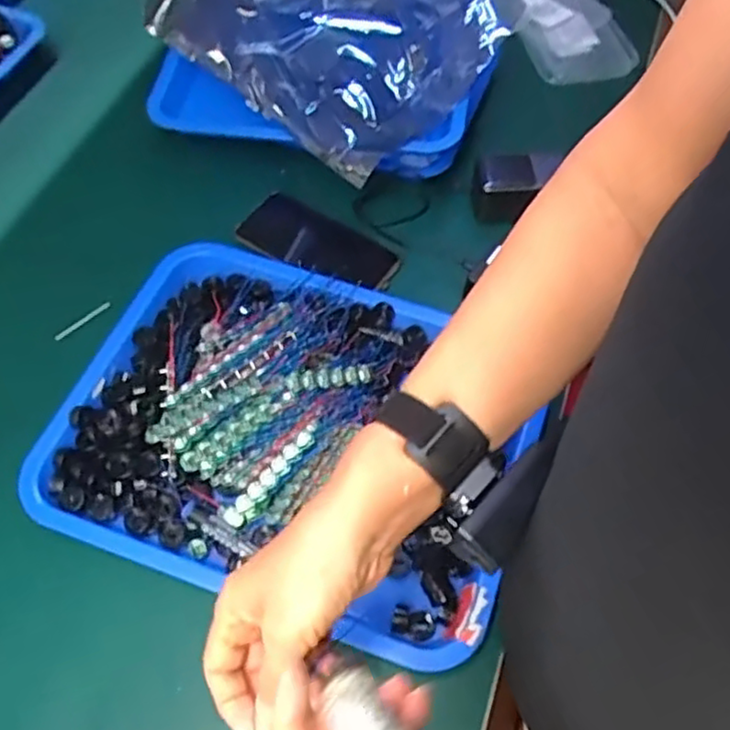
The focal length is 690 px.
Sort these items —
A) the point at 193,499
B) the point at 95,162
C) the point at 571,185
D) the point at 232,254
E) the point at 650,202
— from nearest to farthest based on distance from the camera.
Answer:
the point at 650,202, the point at 571,185, the point at 193,499, the point at 232,254, the point at 95,162

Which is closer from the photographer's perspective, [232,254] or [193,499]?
[193,499]

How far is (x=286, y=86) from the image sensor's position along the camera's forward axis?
716 mm

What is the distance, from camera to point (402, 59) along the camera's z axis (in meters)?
0.747

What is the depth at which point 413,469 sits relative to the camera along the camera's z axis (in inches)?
13.69

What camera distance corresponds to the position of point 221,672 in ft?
1.186

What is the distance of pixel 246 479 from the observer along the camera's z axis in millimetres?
552

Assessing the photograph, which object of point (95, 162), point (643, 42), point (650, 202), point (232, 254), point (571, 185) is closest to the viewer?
point (650, 202)

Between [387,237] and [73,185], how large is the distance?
34.9 centimetres

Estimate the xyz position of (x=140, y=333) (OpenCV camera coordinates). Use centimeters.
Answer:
(-20.5, -2.8, 63.4)

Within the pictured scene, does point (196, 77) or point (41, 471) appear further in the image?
point (196, 77)

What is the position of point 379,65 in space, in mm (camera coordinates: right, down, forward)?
(16, -322, 754)

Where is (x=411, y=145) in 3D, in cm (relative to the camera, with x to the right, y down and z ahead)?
(4.8, -22.2, 70.5)

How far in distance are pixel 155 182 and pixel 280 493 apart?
1.530ft

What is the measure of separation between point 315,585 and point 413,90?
570 mm

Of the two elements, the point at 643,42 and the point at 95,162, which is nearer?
the point at 95,162

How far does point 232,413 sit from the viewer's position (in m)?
0.544

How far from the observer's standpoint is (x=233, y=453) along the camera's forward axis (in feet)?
1.792

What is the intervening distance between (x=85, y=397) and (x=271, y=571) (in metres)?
0.320

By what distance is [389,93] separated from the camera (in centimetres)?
73.7

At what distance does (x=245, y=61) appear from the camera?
0.738m

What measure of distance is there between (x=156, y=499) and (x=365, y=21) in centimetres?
57.1

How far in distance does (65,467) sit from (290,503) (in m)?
0.186
